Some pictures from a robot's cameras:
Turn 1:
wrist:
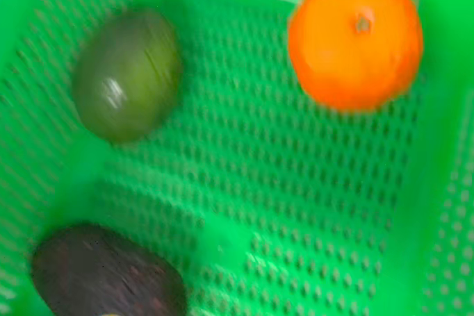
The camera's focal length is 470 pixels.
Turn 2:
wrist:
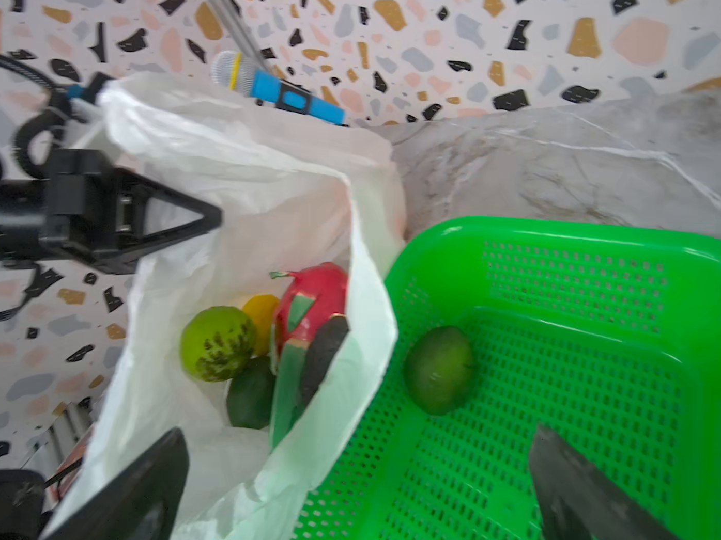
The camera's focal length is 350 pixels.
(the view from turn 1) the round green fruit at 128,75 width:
6.2 cm
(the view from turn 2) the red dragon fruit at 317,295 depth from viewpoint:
37.2 cm
